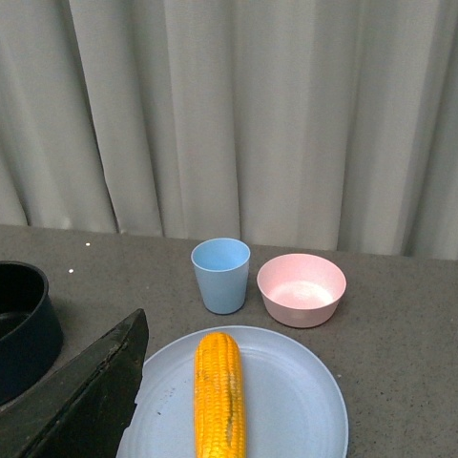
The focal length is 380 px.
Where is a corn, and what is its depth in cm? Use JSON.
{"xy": [218, 393], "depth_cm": 35.1}
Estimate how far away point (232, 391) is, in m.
0.356
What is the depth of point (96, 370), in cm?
7.5
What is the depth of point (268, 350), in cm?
44.6
